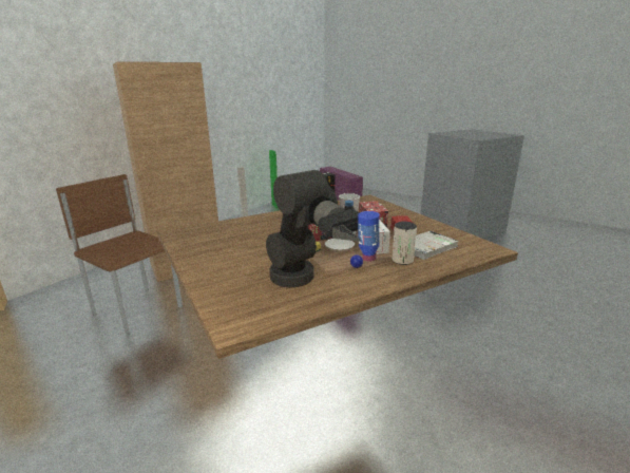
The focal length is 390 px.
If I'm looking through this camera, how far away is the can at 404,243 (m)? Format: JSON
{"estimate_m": 1.18}
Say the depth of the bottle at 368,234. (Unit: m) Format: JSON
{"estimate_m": 0.81}
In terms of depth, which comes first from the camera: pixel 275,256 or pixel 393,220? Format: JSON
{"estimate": "pixel 275,256"}
